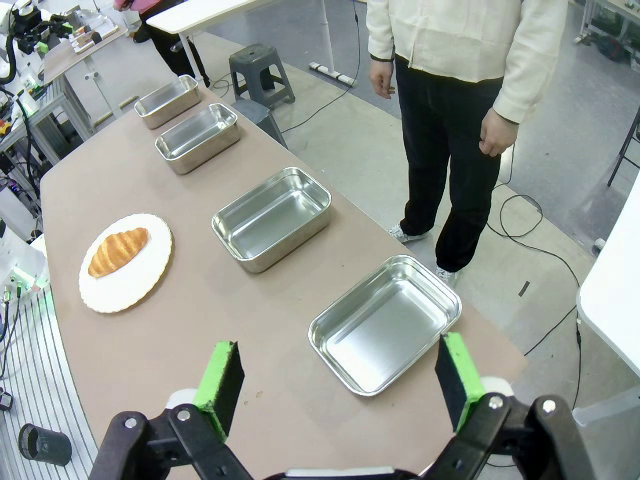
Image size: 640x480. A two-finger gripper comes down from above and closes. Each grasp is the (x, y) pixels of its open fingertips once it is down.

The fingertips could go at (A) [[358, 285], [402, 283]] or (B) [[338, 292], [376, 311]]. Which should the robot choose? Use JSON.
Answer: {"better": "B", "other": "slips"}

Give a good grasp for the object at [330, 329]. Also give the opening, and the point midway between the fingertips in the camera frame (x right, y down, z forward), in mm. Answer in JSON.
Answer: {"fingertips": [[416, 341], [436, 362]], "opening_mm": 41, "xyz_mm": [140, 138, 451]}

